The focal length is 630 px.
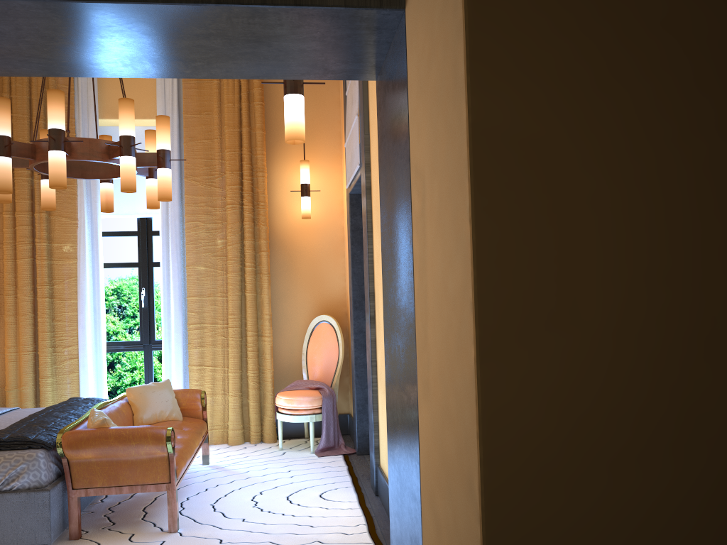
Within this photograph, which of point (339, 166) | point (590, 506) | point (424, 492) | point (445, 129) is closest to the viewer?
point (590, 506)

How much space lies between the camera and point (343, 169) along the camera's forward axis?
602 centimetres

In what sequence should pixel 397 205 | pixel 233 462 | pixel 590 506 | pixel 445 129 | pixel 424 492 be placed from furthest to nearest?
1. pixel 233 462
2. pixel 397 205
3. pixel 424 492
4. pixel 445 129
5. pixel 590 506

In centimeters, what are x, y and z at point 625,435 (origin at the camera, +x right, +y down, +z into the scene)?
(52, 30, 124)

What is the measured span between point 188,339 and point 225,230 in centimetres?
104

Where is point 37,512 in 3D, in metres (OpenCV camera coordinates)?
(-1.71, 1.19, 3.30)

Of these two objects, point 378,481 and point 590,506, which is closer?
point 590,506

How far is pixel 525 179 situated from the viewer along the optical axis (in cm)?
123

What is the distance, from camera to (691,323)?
1.26m

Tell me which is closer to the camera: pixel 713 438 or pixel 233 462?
pixel 713 438

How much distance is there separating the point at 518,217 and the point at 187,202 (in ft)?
16.0

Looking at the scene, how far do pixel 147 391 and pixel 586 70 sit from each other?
4232mm

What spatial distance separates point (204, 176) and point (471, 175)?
4.85 metres

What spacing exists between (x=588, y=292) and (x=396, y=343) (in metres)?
0.91

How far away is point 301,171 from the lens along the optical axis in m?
5.75

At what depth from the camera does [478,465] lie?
1208 mm

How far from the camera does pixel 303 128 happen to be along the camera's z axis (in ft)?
8.87

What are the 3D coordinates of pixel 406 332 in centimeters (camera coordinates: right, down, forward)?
(13, 14, 189)

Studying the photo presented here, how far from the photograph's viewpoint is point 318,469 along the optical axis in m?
4.75

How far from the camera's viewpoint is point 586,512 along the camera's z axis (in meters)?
1.23

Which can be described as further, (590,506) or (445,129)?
(445,129)

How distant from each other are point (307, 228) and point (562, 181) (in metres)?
4.84

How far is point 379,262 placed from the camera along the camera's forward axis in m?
3.89
